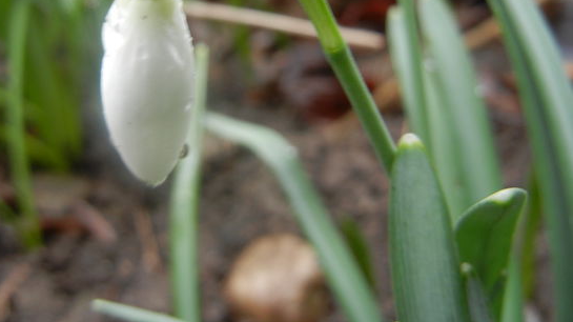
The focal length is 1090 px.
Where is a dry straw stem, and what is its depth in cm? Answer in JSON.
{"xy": [280, 23], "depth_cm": 22.1}
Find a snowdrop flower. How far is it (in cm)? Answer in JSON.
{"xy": [147, 59], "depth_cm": 11.8}
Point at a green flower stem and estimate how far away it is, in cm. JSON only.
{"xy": [314, 14], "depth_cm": 12.2}
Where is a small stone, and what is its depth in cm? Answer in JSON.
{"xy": [278, 285], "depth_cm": 18.8}
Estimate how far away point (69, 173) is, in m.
0.228
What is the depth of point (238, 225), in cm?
21.0
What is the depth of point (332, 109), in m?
0.237
